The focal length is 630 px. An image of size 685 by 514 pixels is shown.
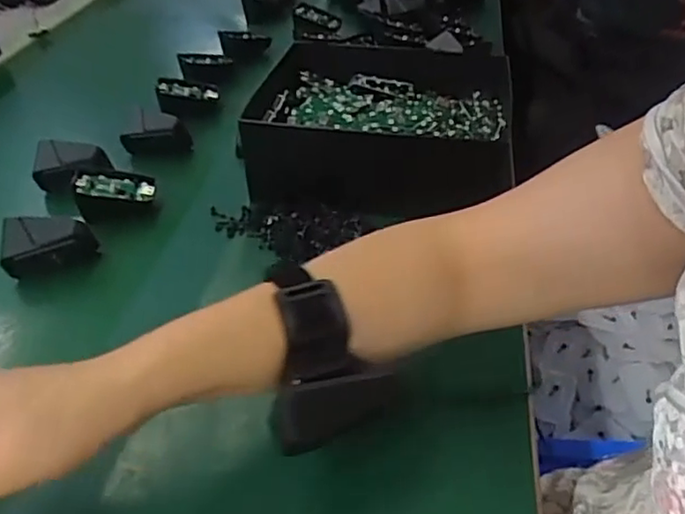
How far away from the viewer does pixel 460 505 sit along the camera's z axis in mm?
416

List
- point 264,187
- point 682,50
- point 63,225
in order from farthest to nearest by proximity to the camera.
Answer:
point 682,50, point 264,187, point 63,225

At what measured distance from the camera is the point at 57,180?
0.611 m

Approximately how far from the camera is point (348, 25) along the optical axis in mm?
887

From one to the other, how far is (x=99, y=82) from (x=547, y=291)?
30.76 inches

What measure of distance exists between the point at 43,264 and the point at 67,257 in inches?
0.69

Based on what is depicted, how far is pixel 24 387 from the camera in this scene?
0.297 metres

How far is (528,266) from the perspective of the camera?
34.4 cm

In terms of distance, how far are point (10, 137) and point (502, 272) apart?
749 millimetres

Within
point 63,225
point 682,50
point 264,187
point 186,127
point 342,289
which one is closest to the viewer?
point 342,289

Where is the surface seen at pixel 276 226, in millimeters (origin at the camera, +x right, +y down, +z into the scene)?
(-56, -27, 545)

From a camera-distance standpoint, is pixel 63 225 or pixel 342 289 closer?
pixel 342 289

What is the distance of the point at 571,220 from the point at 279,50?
2.034 ft

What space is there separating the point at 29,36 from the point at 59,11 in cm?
14.1

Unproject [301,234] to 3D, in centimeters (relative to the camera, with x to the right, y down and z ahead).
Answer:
(-3.4, -1.9, 53.0)

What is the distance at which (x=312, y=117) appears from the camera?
1.849 feet

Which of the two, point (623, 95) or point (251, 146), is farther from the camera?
point (623, 95)

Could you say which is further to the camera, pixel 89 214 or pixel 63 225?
pixel 89 214

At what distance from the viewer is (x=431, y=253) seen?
36.3cm

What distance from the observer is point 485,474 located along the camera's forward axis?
41.5 centimetres

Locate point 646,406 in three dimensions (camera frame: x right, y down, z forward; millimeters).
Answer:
(345, 169, 700)

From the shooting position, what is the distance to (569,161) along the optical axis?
33.0 cm

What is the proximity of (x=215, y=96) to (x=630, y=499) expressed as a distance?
57.7 cm
